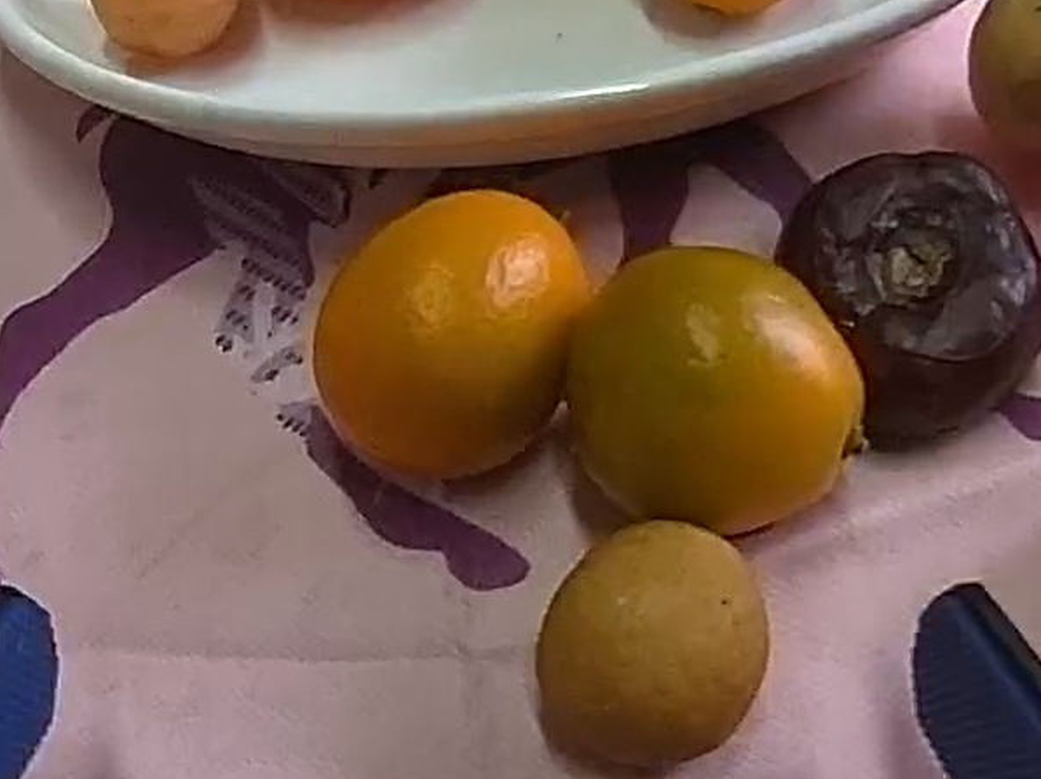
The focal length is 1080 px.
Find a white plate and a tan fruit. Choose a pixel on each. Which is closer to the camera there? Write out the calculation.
White plate: pixel (550, 47), depth ~ 19.8 cm
Tan fruit: pixel (656, 629), depth ~ 11.2 cm
Comparison: 11.2 < 19.8
Answer: tan fruit
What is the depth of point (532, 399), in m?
0.136
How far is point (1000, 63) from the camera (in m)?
0.156
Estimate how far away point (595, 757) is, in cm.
12.3
